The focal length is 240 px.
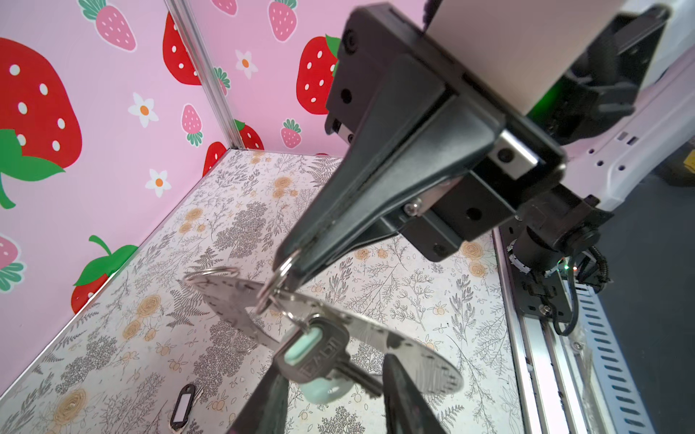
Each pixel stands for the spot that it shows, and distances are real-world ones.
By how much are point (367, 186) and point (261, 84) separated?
708 millimetres

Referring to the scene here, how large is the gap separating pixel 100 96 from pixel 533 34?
0.659m

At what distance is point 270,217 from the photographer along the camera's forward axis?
21.67 inches

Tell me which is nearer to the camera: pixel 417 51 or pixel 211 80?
pixel 417 51

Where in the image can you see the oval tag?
(183,408)

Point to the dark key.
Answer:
[319,351]

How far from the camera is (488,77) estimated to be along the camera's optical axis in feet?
0.306

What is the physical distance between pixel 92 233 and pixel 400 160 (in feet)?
2.072

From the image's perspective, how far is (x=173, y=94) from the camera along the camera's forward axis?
0.593 metres

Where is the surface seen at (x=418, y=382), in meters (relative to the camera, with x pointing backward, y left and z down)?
(-0.110, -0.037, 0.065)

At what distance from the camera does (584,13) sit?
0.229 feet

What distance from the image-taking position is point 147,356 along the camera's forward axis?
381 mm

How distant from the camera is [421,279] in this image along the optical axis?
42.2cm

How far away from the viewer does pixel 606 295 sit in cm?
37.6

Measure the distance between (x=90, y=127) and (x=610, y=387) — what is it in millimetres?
891

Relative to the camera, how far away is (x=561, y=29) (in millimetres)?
74

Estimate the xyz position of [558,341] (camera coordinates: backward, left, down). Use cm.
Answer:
(-34.3, -31.4, 14.9)

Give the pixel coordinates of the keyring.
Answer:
(413, 361)

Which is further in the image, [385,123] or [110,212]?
[110,212]

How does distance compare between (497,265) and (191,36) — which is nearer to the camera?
(497,265)
